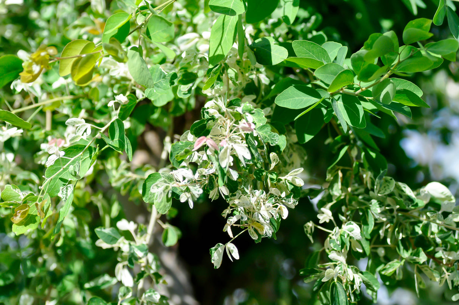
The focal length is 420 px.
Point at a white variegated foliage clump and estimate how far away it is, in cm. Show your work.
Position in the image: (235, 171)
Edge pixels: (203, 111), (273, 236)
Apparent size = sqrt((273 - 203)^2 + (236 - 111)^2) = 143 px
Physical size: about 13.3 cm
Distance = focal length * physical size / apparent size = 420 * 13.3 / 143 = 39.1 cm
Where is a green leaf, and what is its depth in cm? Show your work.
Position in the image: (65, 207)
Edge pixels: (53, 236), (70, 184)
Apparent size = sqrt((70 - 53)^2 + (236 - 184)^2) = 55 px
Physical size: about 5.2 cm
Distance = focal length * physical size / apparent size = 420 * 5.2 / 55 = 39.7 cm
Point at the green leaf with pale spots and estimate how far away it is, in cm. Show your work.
Position in the image: (221, 38)
Edge pixels: (212, 66), (229, 16)
Apparent size = sqrt((229 - 212)^2 + (66 - 16)^2) = 53 px
Physical size: about 5.2 cm
Distance = focal length * physical size / apparent size = 420 * 5.2 / 53 = 41.2 cm
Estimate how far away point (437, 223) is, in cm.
46.2
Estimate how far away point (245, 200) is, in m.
0.39
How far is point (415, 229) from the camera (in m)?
0.48
